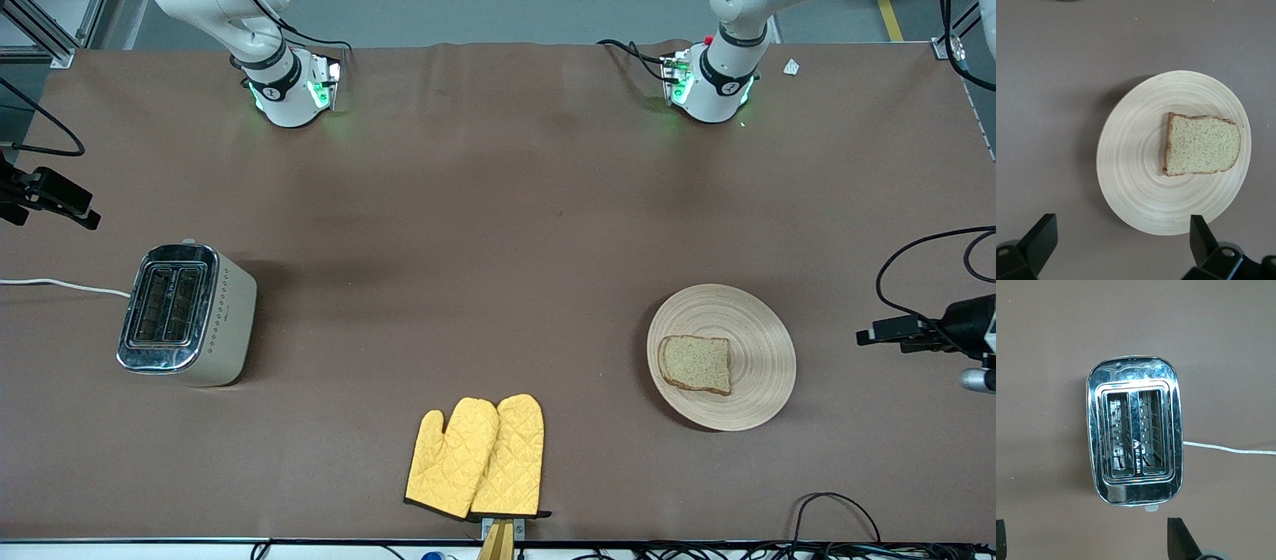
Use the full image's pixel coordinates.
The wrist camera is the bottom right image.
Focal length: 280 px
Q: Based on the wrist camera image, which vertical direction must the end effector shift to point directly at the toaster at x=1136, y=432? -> Up.
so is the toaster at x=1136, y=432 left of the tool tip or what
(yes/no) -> No.
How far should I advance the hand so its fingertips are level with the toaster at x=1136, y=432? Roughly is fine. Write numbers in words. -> Eleven inches.
